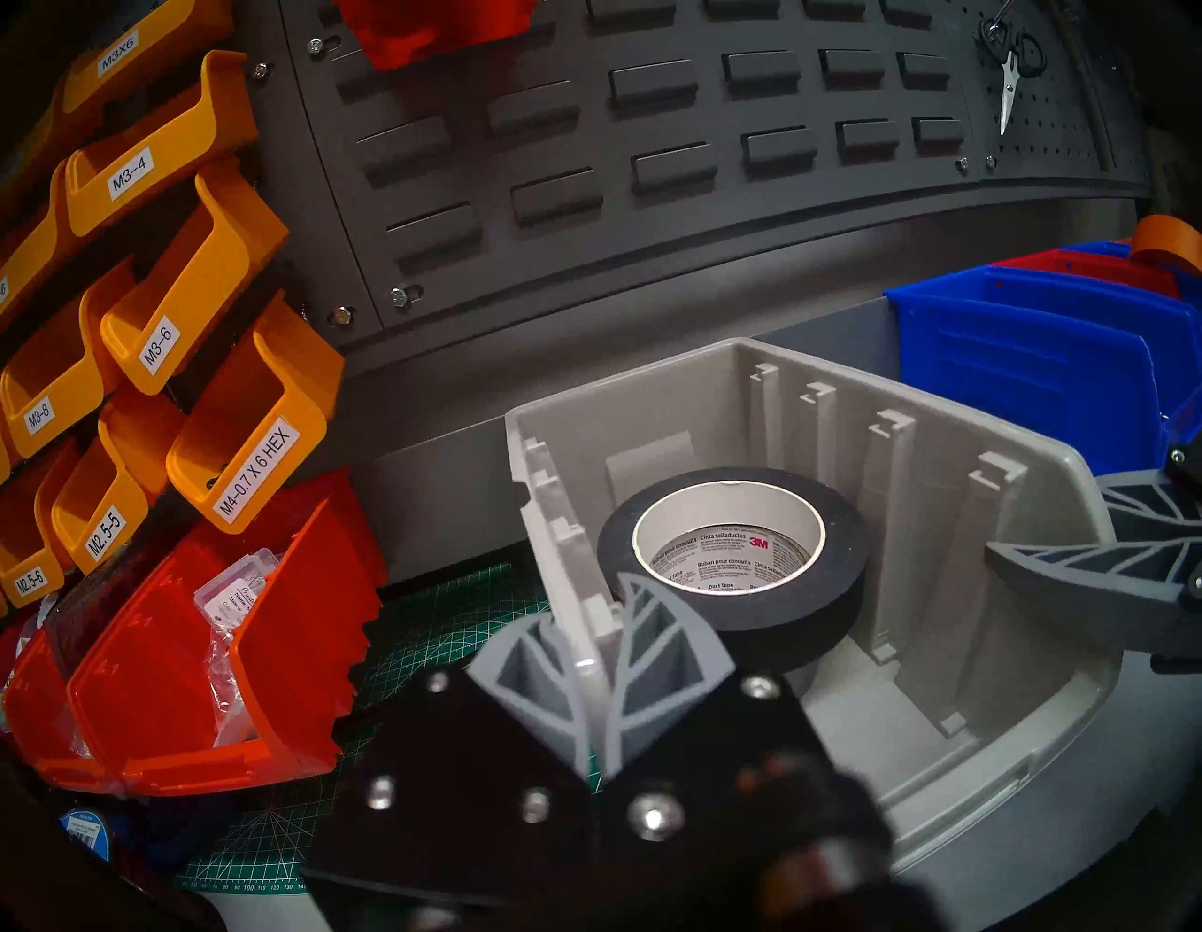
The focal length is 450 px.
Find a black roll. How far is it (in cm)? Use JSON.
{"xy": [782, 626], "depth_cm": 14.2}
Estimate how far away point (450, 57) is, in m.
0.211
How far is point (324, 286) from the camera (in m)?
0.243
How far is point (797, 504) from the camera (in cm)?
19.2
